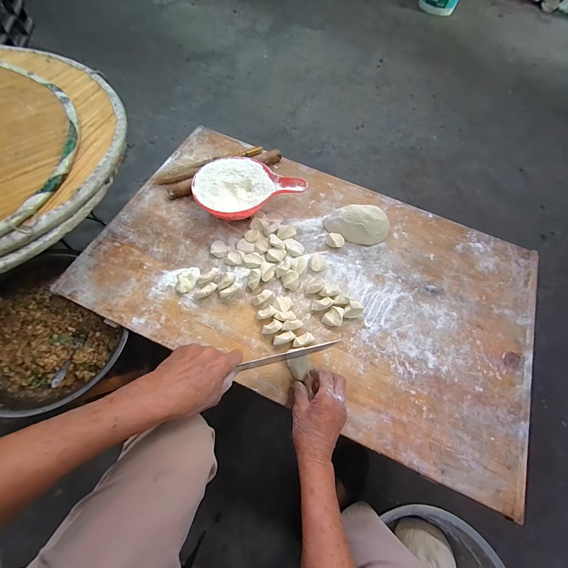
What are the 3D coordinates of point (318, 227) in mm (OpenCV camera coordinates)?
(78, -128, 624)

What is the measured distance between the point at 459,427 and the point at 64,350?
746 millimetres

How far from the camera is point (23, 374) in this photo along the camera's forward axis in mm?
554

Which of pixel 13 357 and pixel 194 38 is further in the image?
pixel 194 38

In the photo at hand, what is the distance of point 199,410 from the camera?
0.322 meters

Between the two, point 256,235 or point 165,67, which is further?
point 165,67

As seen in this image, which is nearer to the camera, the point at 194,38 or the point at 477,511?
the point at 477,511

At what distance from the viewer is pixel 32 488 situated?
0.244 meters

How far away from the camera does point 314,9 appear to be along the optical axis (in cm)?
170.8

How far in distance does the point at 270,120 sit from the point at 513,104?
1.341 meters

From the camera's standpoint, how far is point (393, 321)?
54.0cm

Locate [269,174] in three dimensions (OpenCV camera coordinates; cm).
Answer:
(-3.1, -23.8, 60.0)

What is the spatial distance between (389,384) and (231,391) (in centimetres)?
43.5

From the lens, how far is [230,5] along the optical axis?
5.322ft

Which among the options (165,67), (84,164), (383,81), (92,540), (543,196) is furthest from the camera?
(383,81)

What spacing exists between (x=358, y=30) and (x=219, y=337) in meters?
2.136

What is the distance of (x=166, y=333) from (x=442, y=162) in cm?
139.8

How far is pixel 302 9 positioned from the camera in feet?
5.536

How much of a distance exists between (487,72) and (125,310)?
90.37 inches

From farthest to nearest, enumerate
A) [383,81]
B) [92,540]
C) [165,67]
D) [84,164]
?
1. [383,81]
2. [165,67]
3. [84,164]
4. [92,540]

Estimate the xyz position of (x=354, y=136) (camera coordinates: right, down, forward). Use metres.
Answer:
(0.333, -0.698, 1.304)

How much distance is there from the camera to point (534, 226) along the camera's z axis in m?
1.159

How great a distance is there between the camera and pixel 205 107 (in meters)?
1.275
